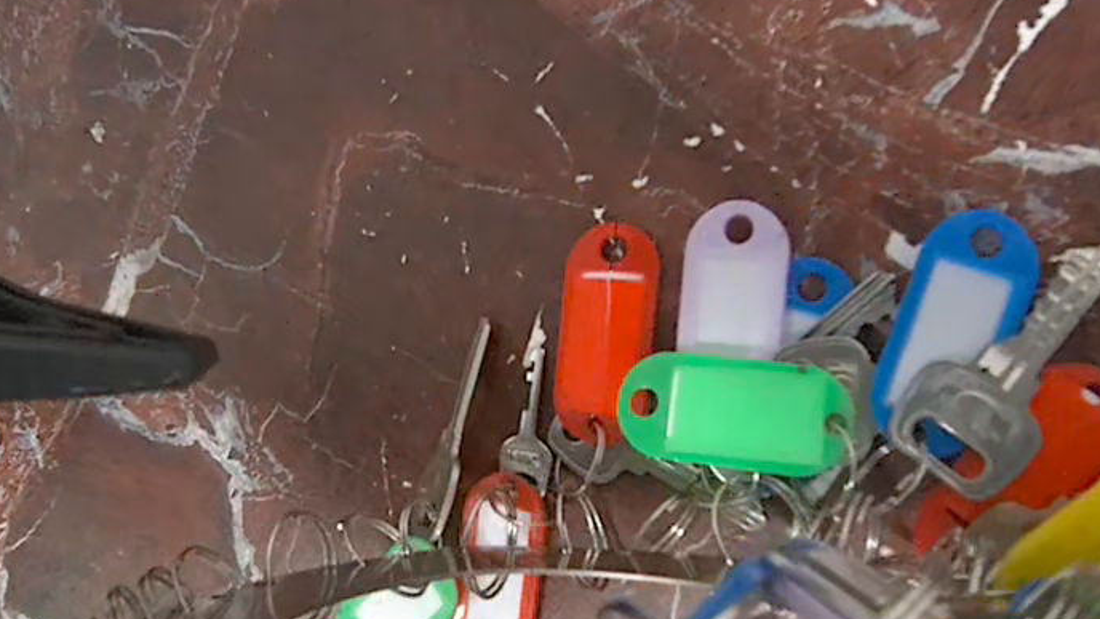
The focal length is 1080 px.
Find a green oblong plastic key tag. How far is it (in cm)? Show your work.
Position in the image: (715, 410)
Edges: (620, 401), (849, 427)
Span in pixels = sqrt((849 - 620)**2 + (427 - 401)**2) = 230 px
Physical span ~ 4.8 cm
Distance = focal length * physical span / span in pixels = 1080 * 4.8 / 230 = 22.5 cm
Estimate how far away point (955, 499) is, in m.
0.21
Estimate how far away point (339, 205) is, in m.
0.30
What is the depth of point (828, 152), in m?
0.24
